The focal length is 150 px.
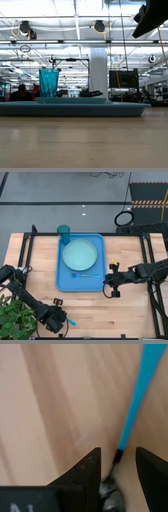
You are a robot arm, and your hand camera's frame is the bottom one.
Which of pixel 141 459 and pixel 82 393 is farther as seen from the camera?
pixel 82 393

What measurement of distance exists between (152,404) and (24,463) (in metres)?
0.116

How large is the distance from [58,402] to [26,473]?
68 millimetres

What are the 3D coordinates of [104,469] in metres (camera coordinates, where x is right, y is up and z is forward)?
(0.016, -0.033, 0.119)

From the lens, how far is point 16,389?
0.433 ft

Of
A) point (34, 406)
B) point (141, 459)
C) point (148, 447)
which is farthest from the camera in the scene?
point (34, 406)

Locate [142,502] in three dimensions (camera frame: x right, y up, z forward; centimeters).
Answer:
(4.7, -6.0, 11.4)

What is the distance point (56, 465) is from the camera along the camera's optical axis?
13.0cm

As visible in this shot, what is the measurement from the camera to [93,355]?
0.367ft

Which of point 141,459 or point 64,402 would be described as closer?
point 141,459

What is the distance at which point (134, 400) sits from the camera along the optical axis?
10.7 cm

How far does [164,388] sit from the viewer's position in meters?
0.101

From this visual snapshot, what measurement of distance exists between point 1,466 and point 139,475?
12.1cm

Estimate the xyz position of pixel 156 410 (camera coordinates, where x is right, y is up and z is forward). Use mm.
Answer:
(53, 13, 104)

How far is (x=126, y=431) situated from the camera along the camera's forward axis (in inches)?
4.39

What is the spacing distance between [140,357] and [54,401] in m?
0.072

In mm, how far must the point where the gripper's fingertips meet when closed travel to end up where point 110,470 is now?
18

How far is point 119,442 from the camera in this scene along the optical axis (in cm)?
11.4

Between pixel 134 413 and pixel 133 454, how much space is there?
0.103ft

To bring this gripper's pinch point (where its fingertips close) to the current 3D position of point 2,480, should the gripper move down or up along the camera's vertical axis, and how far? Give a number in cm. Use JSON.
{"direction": "down", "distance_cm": 2.8}

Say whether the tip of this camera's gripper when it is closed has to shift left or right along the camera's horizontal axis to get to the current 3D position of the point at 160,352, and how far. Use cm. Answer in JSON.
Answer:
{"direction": "right", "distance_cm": 2.8}

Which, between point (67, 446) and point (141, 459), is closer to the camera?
point (141, 459)

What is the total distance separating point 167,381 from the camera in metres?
0.100

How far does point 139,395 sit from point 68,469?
82 mm

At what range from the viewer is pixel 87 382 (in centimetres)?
11.5

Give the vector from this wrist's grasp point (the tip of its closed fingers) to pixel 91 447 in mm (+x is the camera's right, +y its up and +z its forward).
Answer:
(-19, 4, 14)

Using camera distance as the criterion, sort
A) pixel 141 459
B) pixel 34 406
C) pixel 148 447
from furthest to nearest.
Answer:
pixel 34 406 > pixel 148 447 > pixel 141 459
